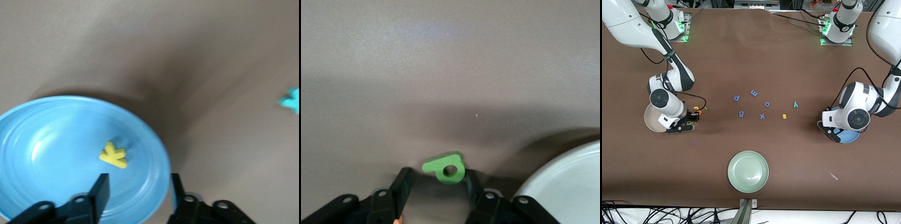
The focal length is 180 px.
> Tell me the gap between the fingertips and the blue plate at (x=51, y=144). (Unit: metres)
0.110 metres
